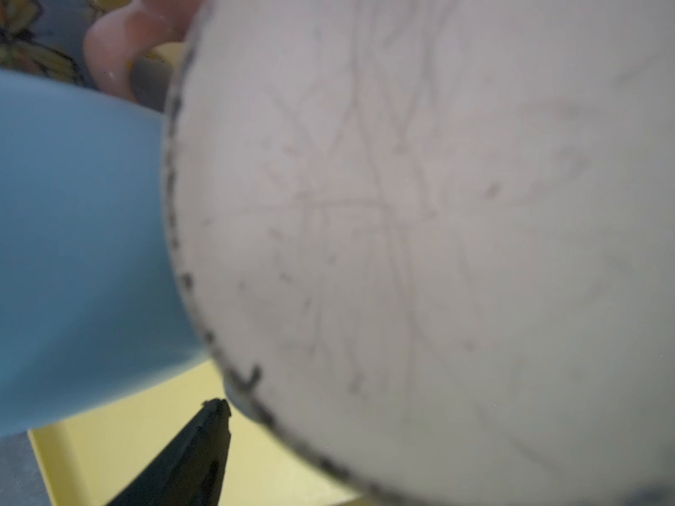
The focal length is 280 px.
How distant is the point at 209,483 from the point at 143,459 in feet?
0.40

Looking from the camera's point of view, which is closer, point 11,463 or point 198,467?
point 198,467

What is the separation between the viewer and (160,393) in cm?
15.4

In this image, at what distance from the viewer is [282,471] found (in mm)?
139

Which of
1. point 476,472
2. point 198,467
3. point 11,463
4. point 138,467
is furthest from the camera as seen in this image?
point 11,463

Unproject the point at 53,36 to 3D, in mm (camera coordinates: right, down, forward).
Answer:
(-91, -65, 86)

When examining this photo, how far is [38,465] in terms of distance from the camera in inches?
7.23

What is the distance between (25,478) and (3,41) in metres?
0.26

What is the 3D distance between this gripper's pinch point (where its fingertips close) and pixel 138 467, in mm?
145

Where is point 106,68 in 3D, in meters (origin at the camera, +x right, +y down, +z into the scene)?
(-0.072, -0.054, 0.085)

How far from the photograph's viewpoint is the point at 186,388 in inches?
5.89

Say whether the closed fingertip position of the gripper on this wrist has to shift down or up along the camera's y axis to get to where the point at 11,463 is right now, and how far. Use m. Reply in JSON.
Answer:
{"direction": "down", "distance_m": 0.089}

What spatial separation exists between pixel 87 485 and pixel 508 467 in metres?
0.25

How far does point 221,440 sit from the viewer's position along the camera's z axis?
82mm

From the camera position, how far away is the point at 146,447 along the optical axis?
0.518 feet

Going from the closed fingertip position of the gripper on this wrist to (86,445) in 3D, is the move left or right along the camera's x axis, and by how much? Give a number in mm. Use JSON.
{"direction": "left", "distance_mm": 150}

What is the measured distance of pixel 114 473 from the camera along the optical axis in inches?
6.46

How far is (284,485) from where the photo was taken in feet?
0.46

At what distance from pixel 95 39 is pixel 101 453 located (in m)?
0.21

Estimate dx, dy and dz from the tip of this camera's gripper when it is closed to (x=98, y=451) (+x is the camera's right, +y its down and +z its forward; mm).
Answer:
(-141, 63, 72)

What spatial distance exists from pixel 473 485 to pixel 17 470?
30.9 cm

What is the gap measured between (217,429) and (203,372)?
7.6cm

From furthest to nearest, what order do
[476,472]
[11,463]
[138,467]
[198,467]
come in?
[11,463], [138,467], [198,467], [476,472]

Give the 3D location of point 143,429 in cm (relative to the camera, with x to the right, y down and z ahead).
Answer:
(-11.2, 9.5, 15.8)

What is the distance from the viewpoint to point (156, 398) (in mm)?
154

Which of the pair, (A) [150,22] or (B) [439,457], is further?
(A) [150,22]
